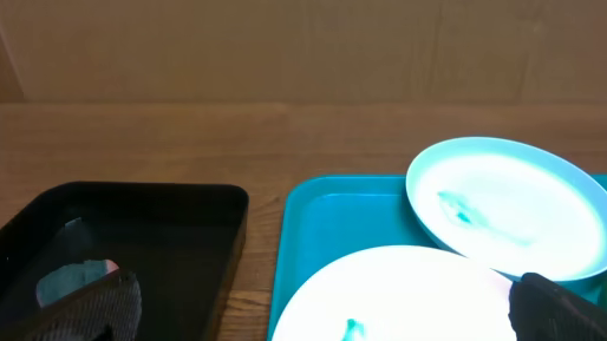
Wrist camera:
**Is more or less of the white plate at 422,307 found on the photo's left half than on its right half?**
less

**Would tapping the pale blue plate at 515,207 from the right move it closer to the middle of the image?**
yes

